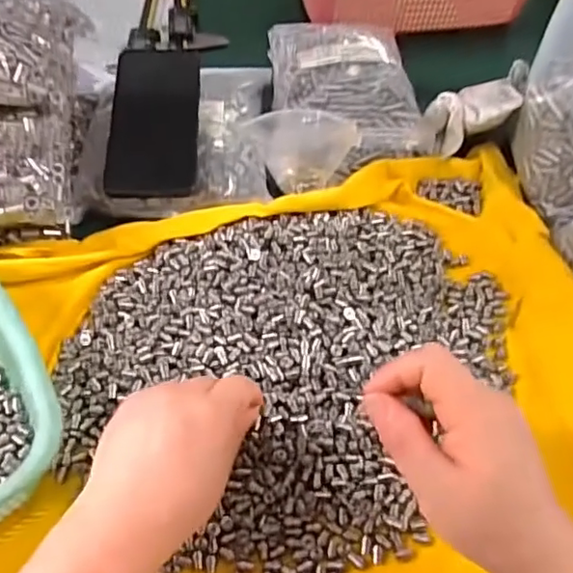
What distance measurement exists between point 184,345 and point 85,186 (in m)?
0.18

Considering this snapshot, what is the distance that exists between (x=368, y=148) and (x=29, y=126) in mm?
292

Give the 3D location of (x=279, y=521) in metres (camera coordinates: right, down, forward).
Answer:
(-0.005, 0.144, 0.360)

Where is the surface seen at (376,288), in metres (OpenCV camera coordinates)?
(0.070, 0.002, 0.459)

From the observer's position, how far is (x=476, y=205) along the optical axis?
1.706 ft

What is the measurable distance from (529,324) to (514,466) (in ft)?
0.69

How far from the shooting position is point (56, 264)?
457 millimetres

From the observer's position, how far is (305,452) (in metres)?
0.38

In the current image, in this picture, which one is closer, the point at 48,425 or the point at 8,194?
the point at 48,425

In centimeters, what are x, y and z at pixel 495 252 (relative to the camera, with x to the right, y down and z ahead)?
(16.9, -2.8, 48.6)

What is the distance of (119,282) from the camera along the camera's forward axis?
1.522 ft

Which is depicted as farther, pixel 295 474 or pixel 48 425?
pixel 295 474

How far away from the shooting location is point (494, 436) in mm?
267

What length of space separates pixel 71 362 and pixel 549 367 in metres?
0.34

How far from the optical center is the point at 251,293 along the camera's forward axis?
1.447 ft

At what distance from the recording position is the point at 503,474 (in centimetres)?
26.4

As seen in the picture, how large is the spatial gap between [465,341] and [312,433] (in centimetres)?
13.9

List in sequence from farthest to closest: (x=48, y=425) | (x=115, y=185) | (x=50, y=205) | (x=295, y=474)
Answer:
(x=115, y=185)
(x=50, y=205)
(x=295, y=474)
(x=48, y=425)

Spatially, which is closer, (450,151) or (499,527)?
(499,527)

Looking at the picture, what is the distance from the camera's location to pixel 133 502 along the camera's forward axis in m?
0.28

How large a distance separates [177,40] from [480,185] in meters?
0.38

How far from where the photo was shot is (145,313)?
44.0 centimetres

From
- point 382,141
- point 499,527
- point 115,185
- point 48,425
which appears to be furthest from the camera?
point 382,141
